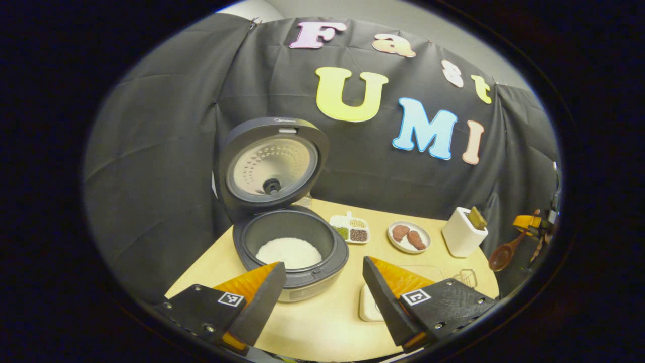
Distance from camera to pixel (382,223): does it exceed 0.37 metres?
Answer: yes
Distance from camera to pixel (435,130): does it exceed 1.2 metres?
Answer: no
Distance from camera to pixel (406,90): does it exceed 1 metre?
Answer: no
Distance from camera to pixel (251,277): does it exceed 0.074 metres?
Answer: yes
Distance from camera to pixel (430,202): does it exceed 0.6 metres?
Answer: yes
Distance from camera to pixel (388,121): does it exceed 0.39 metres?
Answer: yes
